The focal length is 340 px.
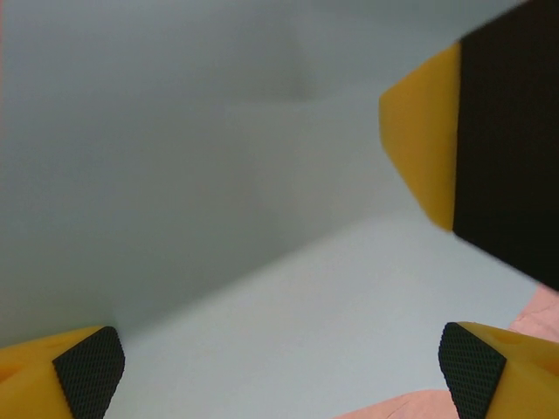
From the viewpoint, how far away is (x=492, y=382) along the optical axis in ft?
0.233

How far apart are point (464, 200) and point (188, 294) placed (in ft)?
0.250

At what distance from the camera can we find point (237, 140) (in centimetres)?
10.0

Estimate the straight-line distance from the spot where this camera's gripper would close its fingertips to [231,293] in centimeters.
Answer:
2.3

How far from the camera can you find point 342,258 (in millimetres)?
129

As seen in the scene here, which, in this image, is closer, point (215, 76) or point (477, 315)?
point (215, 76)

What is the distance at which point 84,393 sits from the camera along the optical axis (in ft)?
0.255

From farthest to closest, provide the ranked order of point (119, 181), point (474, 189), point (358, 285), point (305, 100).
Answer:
point (358, 285)
point (305, 100)
point (119, 181)
point (474, 189)

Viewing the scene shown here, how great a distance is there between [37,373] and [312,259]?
83mm

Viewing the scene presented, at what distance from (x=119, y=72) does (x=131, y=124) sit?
1.3cm

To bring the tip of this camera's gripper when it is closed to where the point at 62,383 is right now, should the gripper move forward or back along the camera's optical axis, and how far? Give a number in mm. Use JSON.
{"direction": "back", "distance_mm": 23}

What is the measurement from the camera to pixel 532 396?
61 millimetres

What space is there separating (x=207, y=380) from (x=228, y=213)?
0.179 feet

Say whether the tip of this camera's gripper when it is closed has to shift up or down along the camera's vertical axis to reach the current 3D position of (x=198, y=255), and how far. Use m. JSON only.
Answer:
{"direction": "up", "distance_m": 0.022}

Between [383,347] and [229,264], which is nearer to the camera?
[229,264]

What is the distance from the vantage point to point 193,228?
99 mm

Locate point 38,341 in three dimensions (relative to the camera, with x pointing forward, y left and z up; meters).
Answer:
(0.077, 0.054, -0.030)

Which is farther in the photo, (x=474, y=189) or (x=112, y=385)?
(x=112, y=385)

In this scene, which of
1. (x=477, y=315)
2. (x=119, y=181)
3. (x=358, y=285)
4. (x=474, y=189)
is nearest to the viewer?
(x=474, y=189)

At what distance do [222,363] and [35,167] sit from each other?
3.07 inches

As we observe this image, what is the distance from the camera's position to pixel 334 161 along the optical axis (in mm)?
119

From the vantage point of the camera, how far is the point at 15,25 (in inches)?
2.83

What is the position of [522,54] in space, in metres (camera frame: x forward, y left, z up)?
(0.050, -0.036, 0.023)

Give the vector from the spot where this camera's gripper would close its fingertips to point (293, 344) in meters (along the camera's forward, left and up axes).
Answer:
(0.032, -0.006, -0.014)

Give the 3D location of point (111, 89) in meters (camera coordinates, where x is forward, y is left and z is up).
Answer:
(0.082, 0.040, 0.029)

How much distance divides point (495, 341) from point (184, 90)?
9.6cm

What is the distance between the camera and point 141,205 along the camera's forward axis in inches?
3.56
